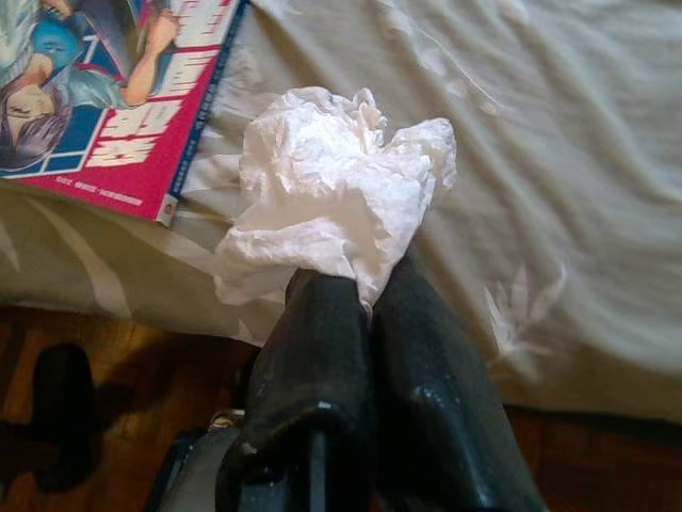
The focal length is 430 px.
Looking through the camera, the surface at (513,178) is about ten inches away.
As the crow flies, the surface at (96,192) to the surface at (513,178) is nine inches.
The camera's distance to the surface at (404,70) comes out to ten inches.
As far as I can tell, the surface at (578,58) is ten inches from the camera.
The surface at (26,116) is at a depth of nine inches.
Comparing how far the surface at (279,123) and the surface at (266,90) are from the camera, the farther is the surface at (266,90).
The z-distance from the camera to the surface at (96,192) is nine inches.
